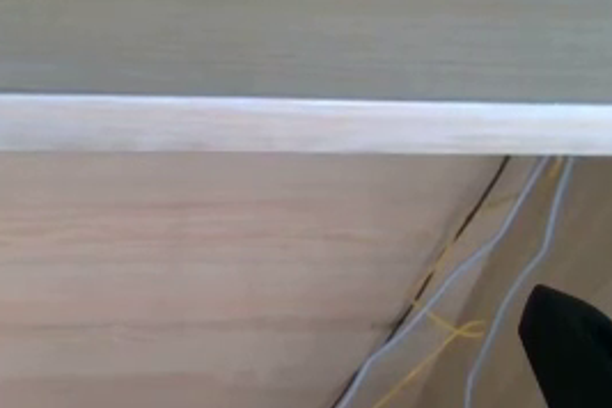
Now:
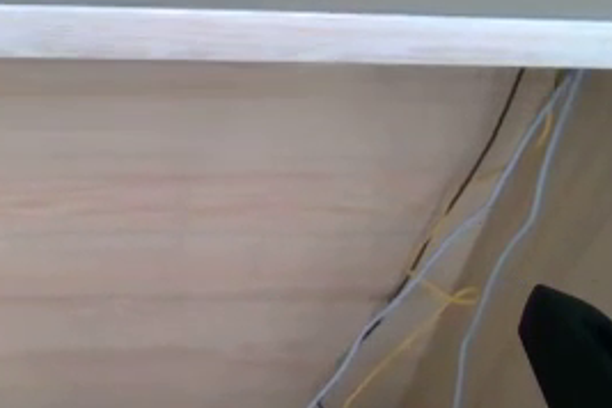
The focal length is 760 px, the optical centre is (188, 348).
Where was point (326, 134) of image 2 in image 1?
[329, 161]
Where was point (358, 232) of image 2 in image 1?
[361, 260]
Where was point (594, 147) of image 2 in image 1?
[609, 178]
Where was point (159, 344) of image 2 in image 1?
[154, 373]
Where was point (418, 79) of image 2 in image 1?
hidden
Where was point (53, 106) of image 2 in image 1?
hidden
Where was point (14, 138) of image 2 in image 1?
[3, 167]
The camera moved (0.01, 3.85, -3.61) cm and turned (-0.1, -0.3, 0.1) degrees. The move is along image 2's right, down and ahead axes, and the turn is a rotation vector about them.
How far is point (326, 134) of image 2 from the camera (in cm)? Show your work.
In image 1: (329, 161)
Lens distortion: small
Corrected for the turn = (329, 161) rotated by (0.1, 0.3, -0.1) degrees = (333, 159)
Disparity in y = 159 − 134 = 25 px
Pixels from centre = 159 − 348 = -189 px
Depth = (focal length × move down − pixels from centre × move ahead) / disparity = (760 × 3.85 − (-189) × (-3.61)) / 25 = (2926 − 682.29) / 25 = 2243.71 / 25 = 89.7 cm
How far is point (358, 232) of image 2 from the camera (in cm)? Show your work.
In image 1: (361, 260)
Lens distortion: small
Corrected for the turn = (361, 260) rotated by (0.1, 0.3, -0.1) degrees = (365, 258)
Disparity in y = 258 − 232 = 26 px
Pixels from centre = 258 − 348 = -90 px
Depth = (focal length × move down − pixels from centre × move ahead) / disparity = (760 × 3.85 − (-90) × (-3.61)) / 26 = (2926 − 324.9) / 26 = 2601.1 / 26 = 100.0 cm
